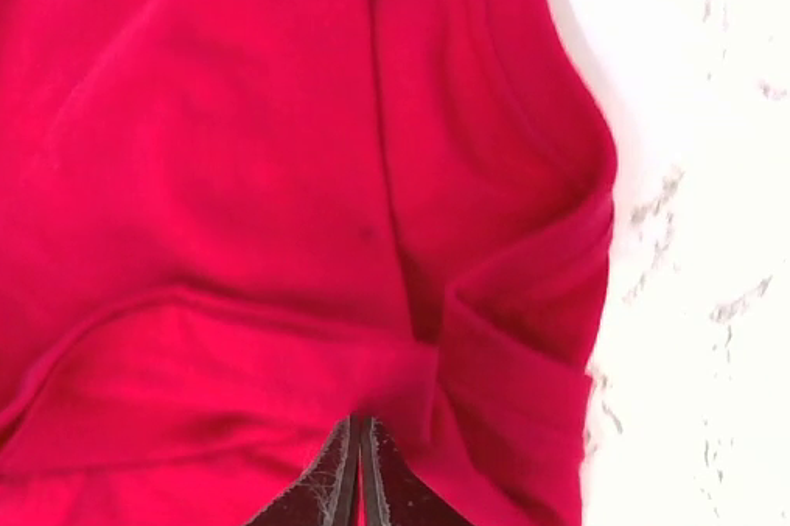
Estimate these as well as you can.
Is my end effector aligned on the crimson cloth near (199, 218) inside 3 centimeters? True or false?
False.
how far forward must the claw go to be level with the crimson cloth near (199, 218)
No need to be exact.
6 centimeters.
